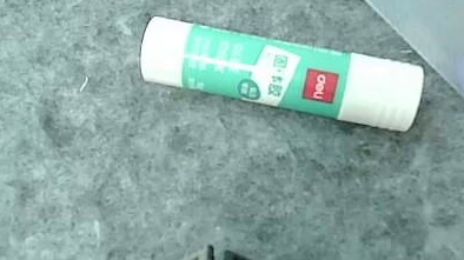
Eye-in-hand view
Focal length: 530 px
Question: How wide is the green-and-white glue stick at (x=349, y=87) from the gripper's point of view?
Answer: Around 1.8 centimeters across.

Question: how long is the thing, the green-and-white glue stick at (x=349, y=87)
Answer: I'd say 8.0 centimeters.

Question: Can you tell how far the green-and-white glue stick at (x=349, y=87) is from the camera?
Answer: The depth is 14.9 centimeters.

